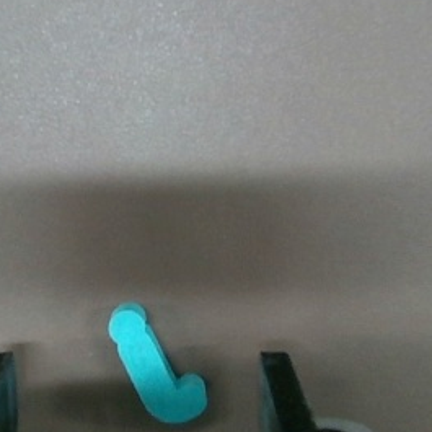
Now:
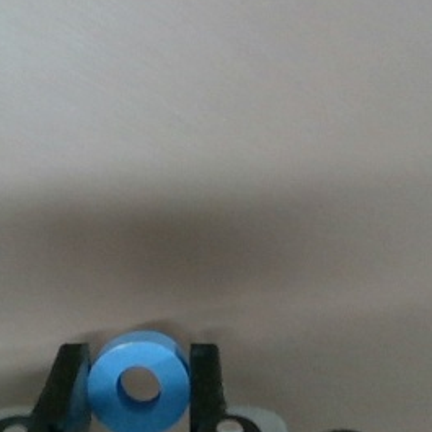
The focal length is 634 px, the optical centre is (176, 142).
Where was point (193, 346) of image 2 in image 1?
on the gripper
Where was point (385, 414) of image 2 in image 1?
out of view
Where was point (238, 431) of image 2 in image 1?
on the gripper
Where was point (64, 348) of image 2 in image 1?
on the gripper
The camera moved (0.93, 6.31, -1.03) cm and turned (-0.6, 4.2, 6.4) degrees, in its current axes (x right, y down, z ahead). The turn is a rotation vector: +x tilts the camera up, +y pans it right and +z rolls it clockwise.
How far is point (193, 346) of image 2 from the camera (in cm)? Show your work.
Match in image 1: it moves with the camera, so can't triangulate
Estimated depth: about 16.0 cm
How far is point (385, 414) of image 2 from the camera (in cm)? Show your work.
Match in image 1: out of view, so can't triangulate
Estimated depth: about 18.7 cm
